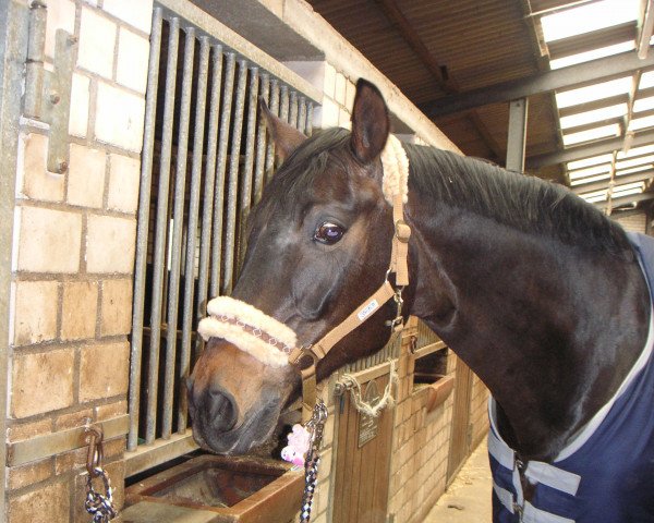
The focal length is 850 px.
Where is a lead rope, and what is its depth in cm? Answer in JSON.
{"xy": [313, 459], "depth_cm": 145.6}
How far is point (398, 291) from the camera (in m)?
1.374
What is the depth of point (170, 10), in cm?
146.5
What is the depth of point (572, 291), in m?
1.439
